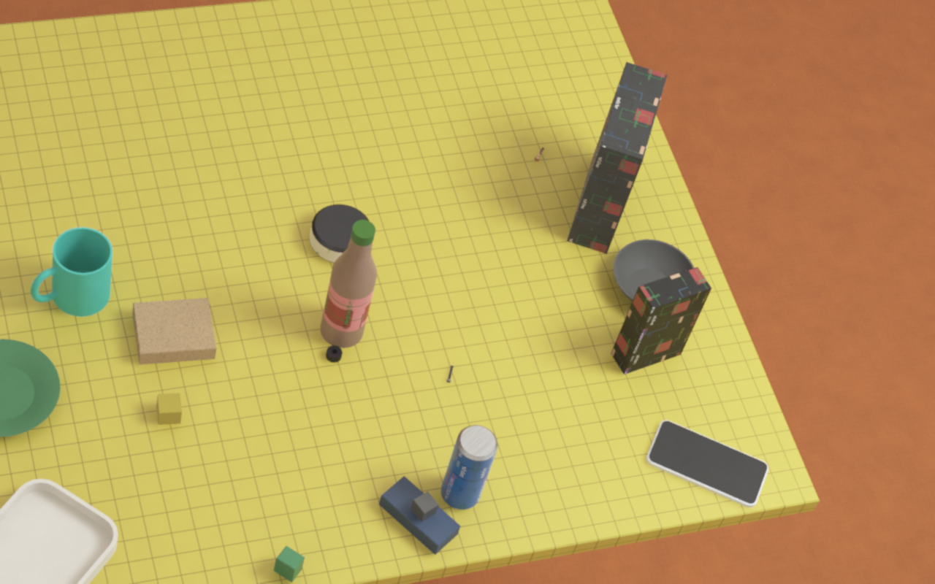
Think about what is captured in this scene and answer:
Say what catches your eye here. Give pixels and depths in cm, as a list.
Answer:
- phone [707,463]: 279.4 cm
- can [333,230]: 287.9 cm

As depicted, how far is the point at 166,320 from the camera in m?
2.753

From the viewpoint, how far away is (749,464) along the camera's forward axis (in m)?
2.805

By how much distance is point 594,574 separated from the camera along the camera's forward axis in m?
3.637

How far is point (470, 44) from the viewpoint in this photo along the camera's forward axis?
3176mm

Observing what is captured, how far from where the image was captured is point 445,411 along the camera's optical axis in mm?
2779

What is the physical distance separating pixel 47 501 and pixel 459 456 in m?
0.522

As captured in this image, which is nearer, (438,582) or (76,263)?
(76,263)

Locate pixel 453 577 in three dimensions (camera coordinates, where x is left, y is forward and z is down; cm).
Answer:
(2.5, 358.4, 49.8)

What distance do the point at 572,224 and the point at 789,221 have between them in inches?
51.96

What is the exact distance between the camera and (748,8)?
4.529 m

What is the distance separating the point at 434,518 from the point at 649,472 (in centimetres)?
31.9

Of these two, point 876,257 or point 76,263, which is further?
point 876,257

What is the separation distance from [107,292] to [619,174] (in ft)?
2.350

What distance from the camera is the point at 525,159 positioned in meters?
3.062

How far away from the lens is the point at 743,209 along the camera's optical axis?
4.189 metres

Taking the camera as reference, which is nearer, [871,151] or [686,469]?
[686,469]

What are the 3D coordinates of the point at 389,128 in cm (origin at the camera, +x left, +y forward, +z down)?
(11.5, 305.1, -24.3)
